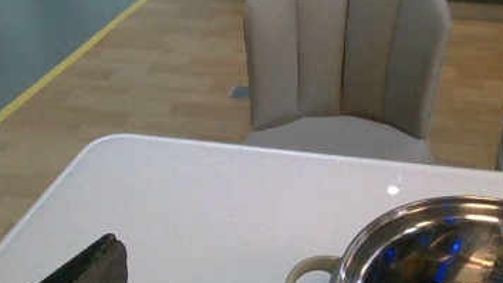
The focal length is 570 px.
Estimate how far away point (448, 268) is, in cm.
46.4
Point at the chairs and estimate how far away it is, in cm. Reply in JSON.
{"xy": [345, 33], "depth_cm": 141.8}
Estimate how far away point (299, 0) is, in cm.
136.8
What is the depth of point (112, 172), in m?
0.751
